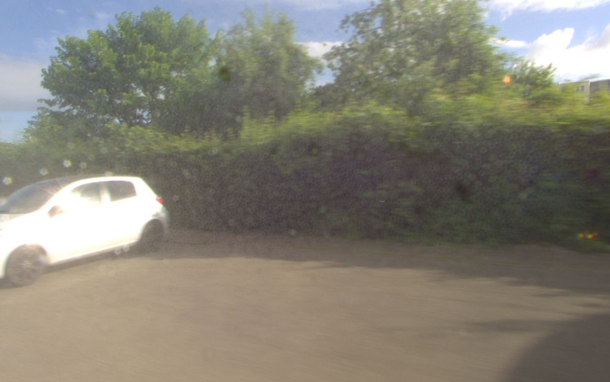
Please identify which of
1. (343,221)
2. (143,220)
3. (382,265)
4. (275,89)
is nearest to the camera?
(382,265)

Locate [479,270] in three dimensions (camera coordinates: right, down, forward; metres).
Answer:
(2.29, 1.01, 6.21)

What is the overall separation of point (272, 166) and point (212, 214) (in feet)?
5.96

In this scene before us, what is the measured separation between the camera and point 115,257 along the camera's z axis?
8161 mm

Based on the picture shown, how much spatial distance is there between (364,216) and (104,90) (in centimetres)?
1729

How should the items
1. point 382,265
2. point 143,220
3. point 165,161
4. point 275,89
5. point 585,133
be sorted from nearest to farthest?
point 382,265, point 585,133, point 143,220, point 165,161, point 275,89

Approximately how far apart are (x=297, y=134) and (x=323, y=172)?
1.29 metres

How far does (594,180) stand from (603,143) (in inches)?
22.2

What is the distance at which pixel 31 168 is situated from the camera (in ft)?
48.2

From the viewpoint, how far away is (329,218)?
29.9 feet

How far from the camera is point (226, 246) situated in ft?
28.1

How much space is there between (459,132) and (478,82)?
12.8ft

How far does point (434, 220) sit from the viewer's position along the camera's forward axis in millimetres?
8344

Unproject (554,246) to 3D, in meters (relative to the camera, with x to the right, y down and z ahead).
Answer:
(3.95, 0.84, 7.56)

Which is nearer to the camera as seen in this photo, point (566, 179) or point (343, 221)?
point (566, 179)

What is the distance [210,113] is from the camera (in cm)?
1664

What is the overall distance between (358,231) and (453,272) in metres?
3.03

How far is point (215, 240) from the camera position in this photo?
30.8 ft

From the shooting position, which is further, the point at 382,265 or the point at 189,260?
the point at 189,260

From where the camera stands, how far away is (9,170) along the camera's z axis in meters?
15.2

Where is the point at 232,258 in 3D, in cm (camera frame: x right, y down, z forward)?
(-120, 106, 750)

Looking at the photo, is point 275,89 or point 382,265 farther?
point 275,89

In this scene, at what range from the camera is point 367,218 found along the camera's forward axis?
28.4 ft
